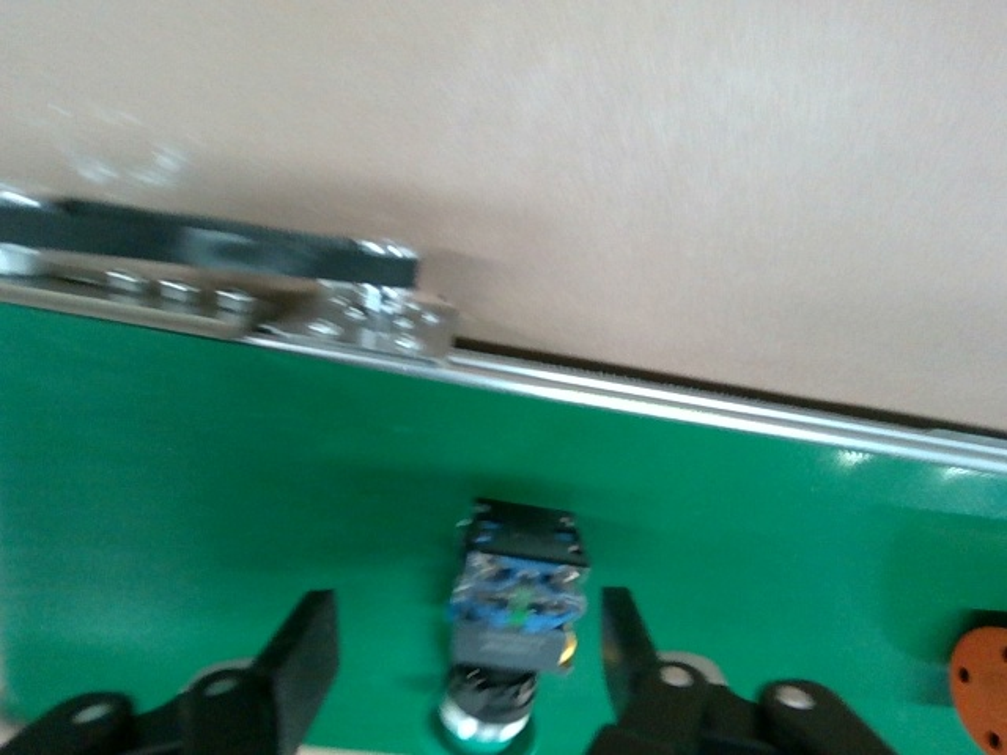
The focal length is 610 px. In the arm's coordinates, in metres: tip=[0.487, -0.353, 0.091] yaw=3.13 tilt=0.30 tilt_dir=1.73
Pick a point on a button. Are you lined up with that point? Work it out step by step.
Button: pixel (518, 590)
Spot straight below the gripper: (470, 599)
Gap right in the picture: about 0.014 m
Gap up in the picture: about 0.002 m
Picture right, in the arm's axes = (cos(yaw), sin(yaw)) = (cos(3.13), sin(3.13)) = (-1.000, 0.012)
Picture up, in the arm's axes = (-sin(yaw), cos(yaw)) = (-0.012, -1.000)
Move = gap right * picture right + gap up * picture up = 0.014 * (-1.000, 0.012) + 0.002 * (-0.012, -1.000) = (-0.014, -0.002) m
Goal = tip + move = (0.487, -0.353) + (-0.014, -0.002) = (0.473, -0.355) m
Length of the move = sqrt((-0.014)^2 + (-0.002)^2) = 0.014 m
Lined up (within 0.02 m)? 0.014 < 0.02, so yes
